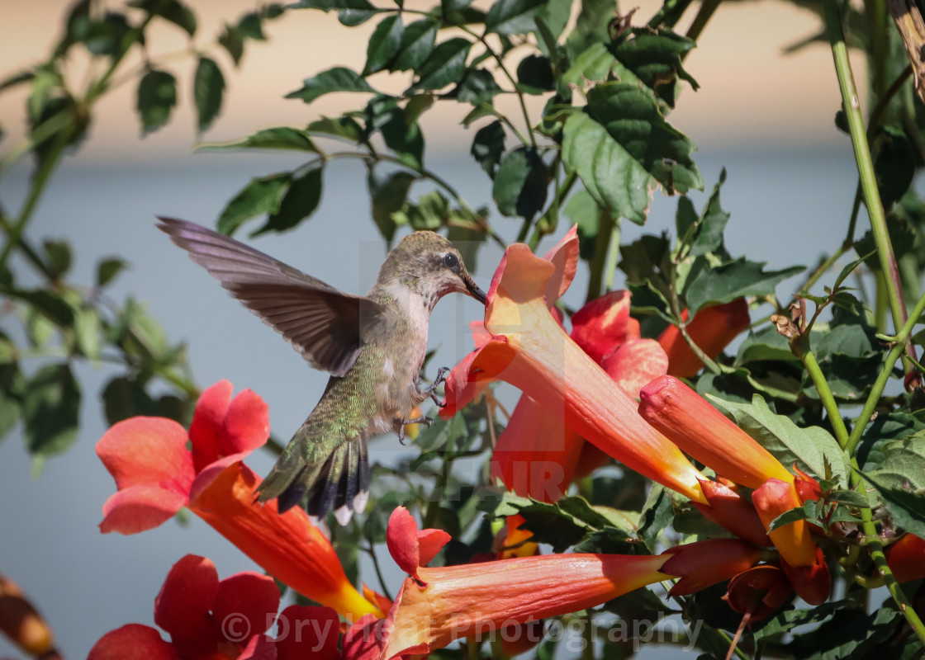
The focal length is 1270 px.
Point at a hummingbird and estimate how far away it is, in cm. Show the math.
Location: (343, 351)
Edge pixels: (329, 286), (362, 508)
Size in the image = sqrt((362 - 329)^2 + (508 - 286)^2) = 224 px
Actual size: about 5.9 cm
Distance from the camera = focal length * actual size / size in the image = 1270 * 5.9 / 224 = 33.5 cm
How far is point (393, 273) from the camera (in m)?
0.327
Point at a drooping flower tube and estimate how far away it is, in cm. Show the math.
Location: (533, 588)
Edge pixels: (391, 607), (761, 554)
Size in the image = sqrt((761 - 391)^2 + (607 - 554)^2) = 374 px
Actual size: about 8.7 cm
Distance from the camera = focal length * actual size / size in the image = 1270 * 8.7 / 374 = 29.5 cm
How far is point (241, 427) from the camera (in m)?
0.333
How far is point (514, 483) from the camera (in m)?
0.329
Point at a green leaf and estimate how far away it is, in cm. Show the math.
Location: (627, 151)
Edge pixels: (588, 93), (668, 191)
Size in the image = sqrt((668 - 588)^2 + (191 - 93)^2) = 127 px
Actual size: about 3.2 cm
Distance from the camera = focal length * actual size / size in the image = 1270 * 3.2 / 127 = 32.0 cm
